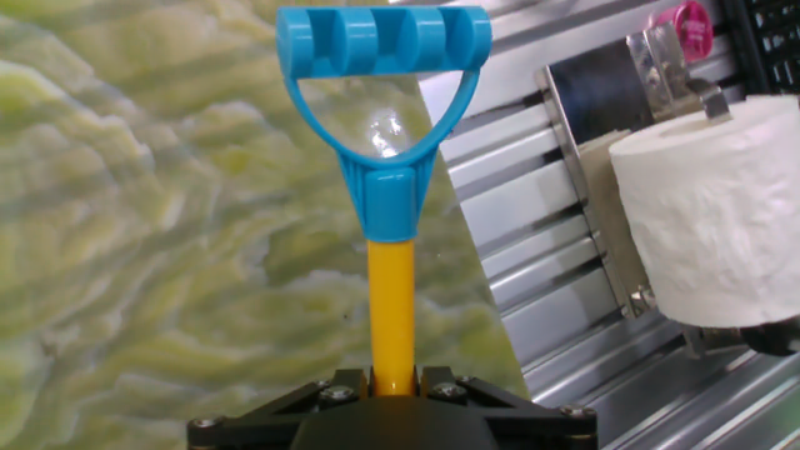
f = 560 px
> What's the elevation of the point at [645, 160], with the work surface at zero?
7.3 centimeters
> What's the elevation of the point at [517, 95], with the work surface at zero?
0.0 centimeters
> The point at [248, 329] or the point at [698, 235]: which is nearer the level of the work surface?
the point at [248, 329]
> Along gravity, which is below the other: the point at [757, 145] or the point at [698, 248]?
the point at [698, 248]
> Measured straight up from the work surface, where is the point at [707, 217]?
9.5 centimeters
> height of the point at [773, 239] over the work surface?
11.2 centimeters
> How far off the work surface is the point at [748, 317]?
9.5 centimeters
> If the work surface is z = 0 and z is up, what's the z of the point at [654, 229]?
6.5 centimeters
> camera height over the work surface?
32.0 centimeters
